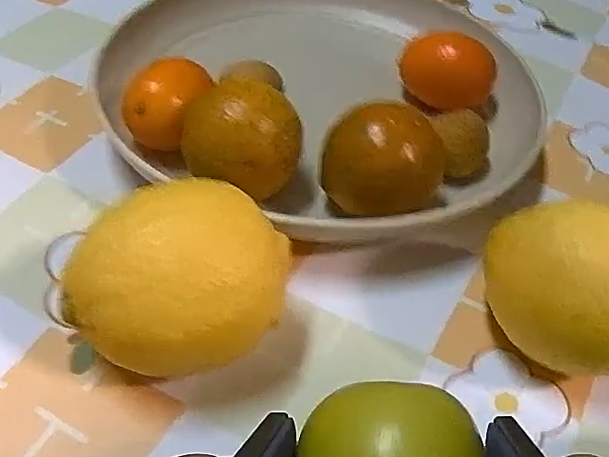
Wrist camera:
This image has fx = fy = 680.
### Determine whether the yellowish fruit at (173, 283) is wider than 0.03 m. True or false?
true

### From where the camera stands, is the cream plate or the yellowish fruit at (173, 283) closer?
the yellowish fruit

